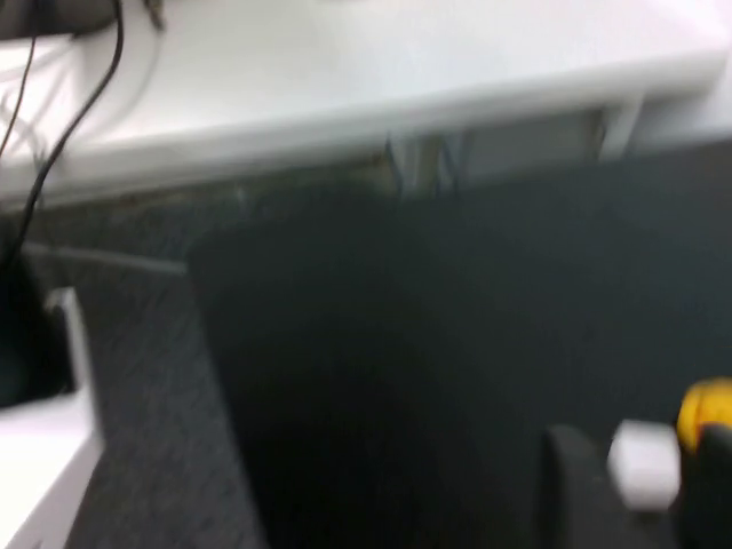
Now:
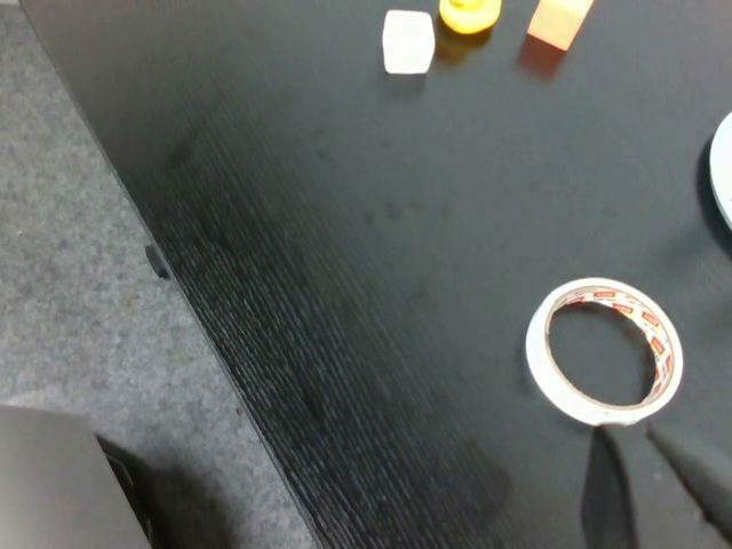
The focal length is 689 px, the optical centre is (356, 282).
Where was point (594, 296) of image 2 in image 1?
out of view
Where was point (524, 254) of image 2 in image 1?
out of view
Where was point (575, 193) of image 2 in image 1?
out of view
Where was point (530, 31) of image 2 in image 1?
out of view
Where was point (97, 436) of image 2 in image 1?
out of view
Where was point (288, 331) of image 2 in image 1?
out of view
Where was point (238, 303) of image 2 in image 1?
out of view
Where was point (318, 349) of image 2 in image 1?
out of view
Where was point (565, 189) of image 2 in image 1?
out of view
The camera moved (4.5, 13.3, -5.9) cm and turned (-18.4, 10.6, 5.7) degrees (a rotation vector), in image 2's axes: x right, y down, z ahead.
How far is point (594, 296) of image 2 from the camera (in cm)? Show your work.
In image 1: out of view, so can't triangulate
Estimated depth ≈ 45.0 cm
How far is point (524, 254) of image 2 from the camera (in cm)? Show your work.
In image 1: out of view, so can't triangulate
Estimated depth ≈ 46.7 cm
